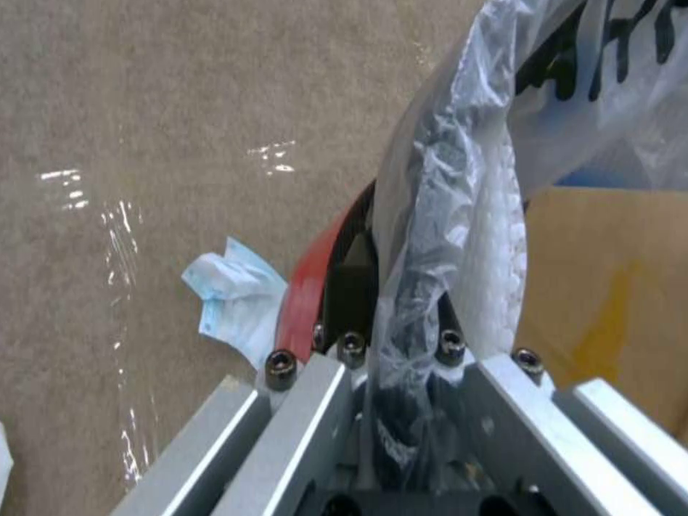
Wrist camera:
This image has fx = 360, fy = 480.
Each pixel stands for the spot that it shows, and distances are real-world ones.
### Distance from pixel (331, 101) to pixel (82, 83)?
Straight line: 14.1 in.

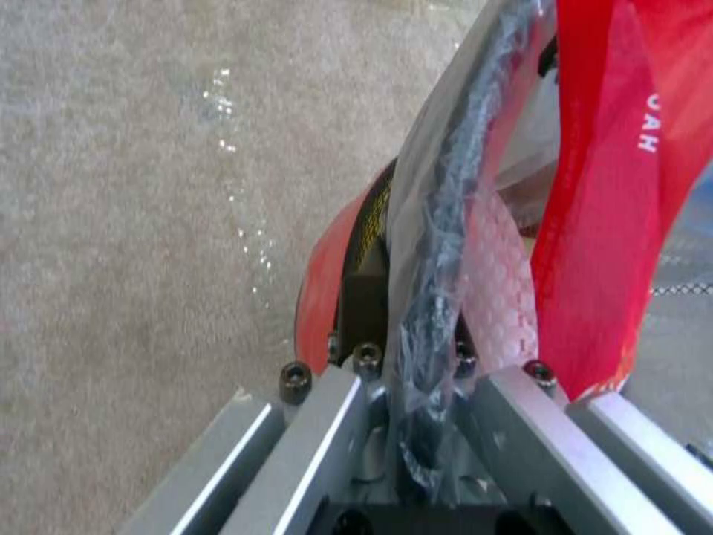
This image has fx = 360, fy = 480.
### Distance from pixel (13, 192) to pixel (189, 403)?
Straight line: 9.2 in.

